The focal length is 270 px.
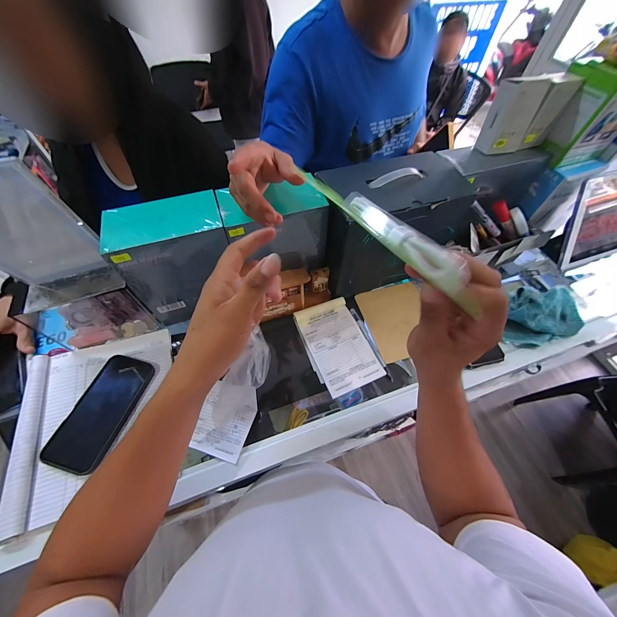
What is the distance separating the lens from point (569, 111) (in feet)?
1.446

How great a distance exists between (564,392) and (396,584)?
5.177 feet

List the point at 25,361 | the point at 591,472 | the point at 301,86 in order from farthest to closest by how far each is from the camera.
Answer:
the point at 591,472 → the point at 301,86 → the point at 25,361

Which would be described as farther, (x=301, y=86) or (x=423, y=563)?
(x=301, y=86)

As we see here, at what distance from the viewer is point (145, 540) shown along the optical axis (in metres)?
0.288

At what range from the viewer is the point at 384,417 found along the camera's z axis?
425 millimetres

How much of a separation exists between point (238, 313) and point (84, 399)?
35.8 centimetres

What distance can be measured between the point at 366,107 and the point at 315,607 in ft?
2.436

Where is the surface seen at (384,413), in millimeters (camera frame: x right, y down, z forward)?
(121, 168, 425)

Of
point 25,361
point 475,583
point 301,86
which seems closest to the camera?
point 475,583

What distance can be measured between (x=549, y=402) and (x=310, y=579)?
6.154 ft

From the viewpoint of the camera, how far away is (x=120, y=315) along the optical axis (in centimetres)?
48.9

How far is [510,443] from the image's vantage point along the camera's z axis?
4.493 feet

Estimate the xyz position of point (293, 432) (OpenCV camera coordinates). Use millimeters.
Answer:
(-24, 197, 423)

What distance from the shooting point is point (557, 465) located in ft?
4.281

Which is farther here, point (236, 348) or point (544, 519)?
point (544, 519)

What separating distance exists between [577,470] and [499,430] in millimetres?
330

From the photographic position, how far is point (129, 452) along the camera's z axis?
25.1cm

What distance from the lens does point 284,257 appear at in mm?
521

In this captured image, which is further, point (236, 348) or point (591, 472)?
point (591, 472)

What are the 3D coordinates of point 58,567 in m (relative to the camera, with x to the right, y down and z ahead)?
(-0.216, 0.223, 0.230)

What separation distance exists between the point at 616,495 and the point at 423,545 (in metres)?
1.631

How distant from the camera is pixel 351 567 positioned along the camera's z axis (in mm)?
194
